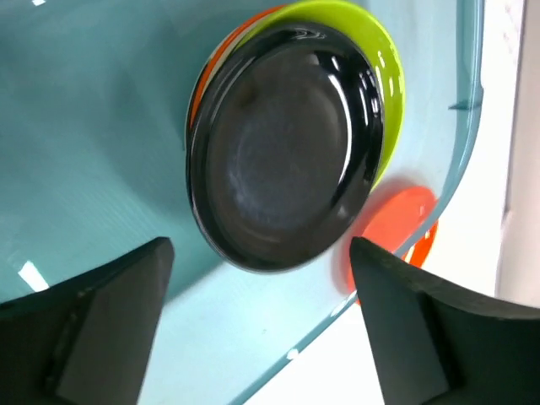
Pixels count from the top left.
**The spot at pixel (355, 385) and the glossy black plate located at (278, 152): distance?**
About 0.427 m

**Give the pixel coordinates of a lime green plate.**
(386, 80)

